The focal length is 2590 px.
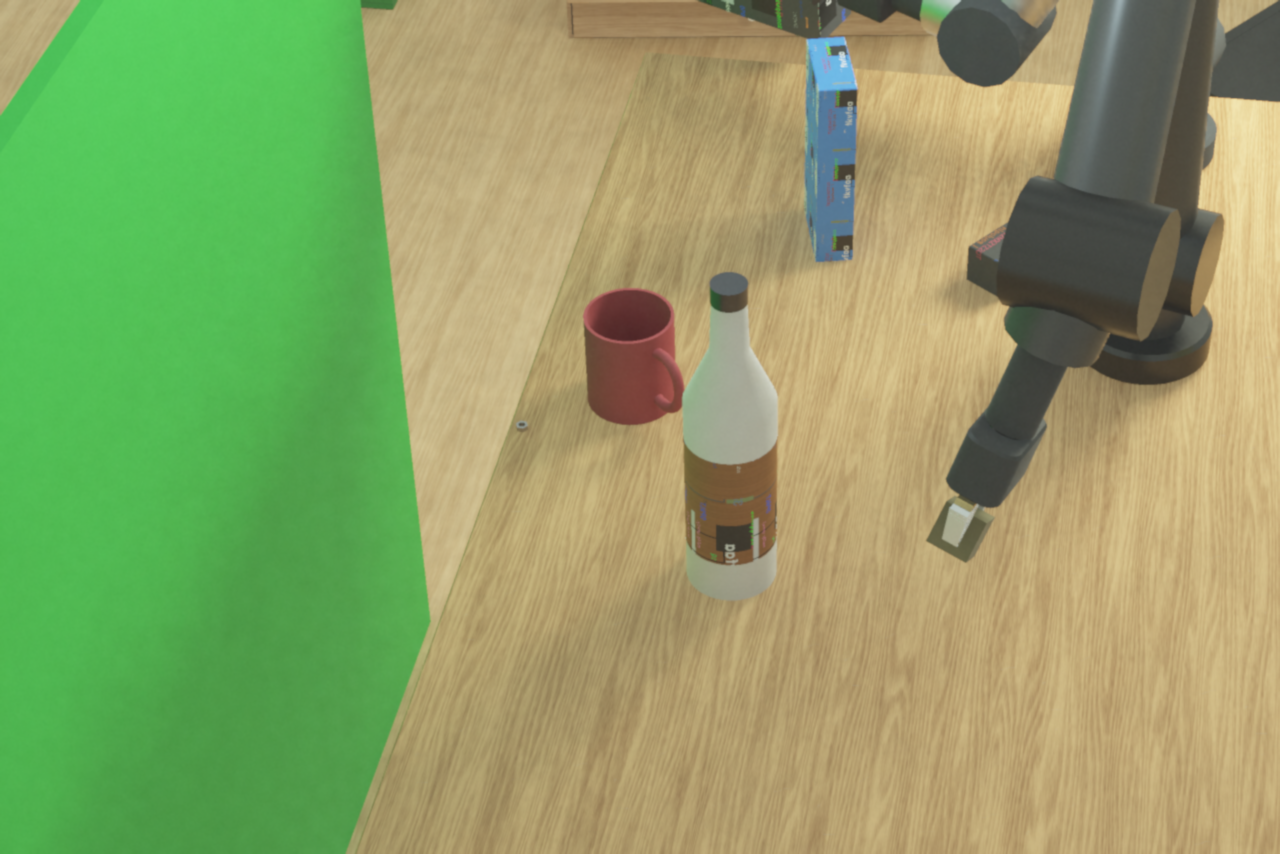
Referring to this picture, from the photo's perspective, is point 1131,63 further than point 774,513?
No

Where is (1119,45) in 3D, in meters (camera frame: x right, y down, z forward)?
(0.343, -0.273, 1.850)

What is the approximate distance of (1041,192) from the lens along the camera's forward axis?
1.807m

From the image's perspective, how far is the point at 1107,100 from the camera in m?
1.834

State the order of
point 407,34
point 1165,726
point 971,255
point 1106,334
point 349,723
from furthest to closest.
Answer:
point 407,34 → point 349,723 → point 971,255 → point 1165,726 → point 1106,334

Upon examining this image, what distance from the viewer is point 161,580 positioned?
2418mm

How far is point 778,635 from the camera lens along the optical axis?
2.119 m

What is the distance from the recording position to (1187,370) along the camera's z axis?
7.701ft

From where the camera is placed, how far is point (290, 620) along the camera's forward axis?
2836 millimetres

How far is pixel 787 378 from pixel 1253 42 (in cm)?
134.1

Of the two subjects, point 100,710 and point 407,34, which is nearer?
point 100,710

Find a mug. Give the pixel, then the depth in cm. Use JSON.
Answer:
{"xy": [631, 357], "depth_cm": 227.9}

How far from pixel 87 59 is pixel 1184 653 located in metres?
1.015

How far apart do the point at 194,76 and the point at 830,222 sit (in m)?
0.614

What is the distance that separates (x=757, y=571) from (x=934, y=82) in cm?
80.8

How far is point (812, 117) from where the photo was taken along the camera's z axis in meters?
2.447

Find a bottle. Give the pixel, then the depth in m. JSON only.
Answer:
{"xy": [730, 456], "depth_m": 2.050}

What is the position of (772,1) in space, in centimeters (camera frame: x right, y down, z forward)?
(14.1, -45.3, 275.4)

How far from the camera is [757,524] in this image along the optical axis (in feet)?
6.907
